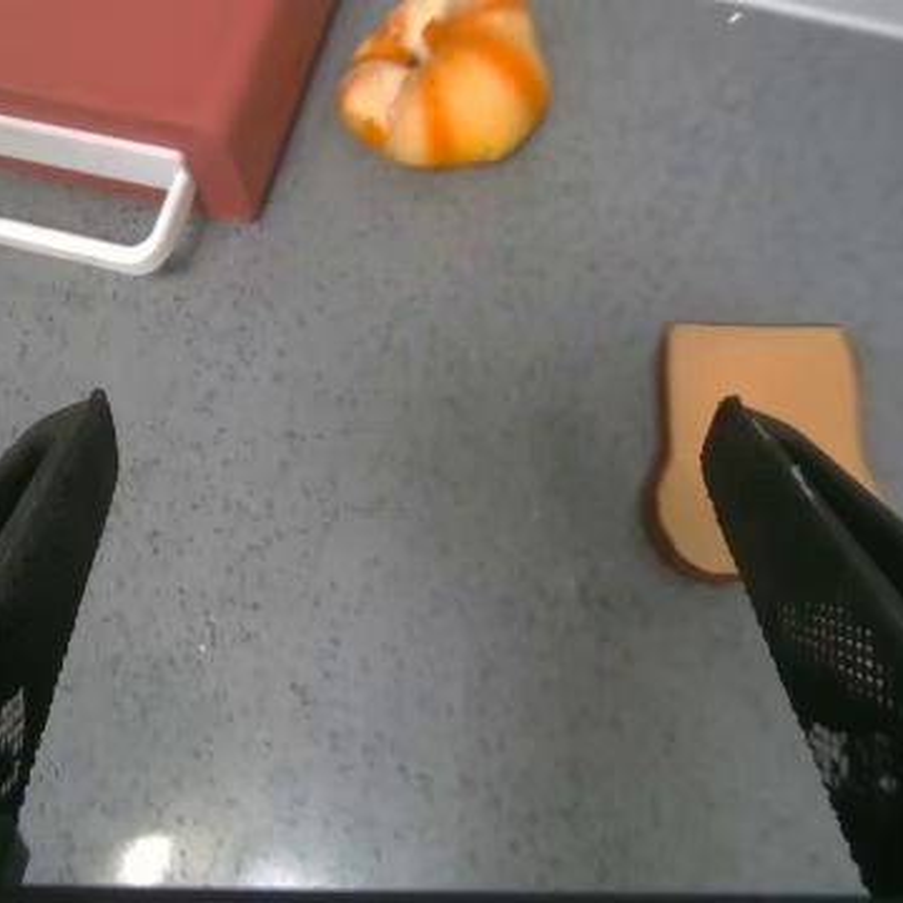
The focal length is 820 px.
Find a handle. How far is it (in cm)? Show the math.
Position in the image: (21, 139)
Endpoints: (28, 248), (53, 125)
Size in the image = sqrt((53 - 28)^2 + (248 - 125)^2) = 126 px
True size: about 5.9 cm
Distance from the camera = focal length * true size / size in the image = 820 * 5.9 / 126 = 38.4 cm
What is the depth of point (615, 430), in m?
0.379
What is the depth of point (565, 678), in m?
0.351
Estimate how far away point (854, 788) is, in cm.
8.7
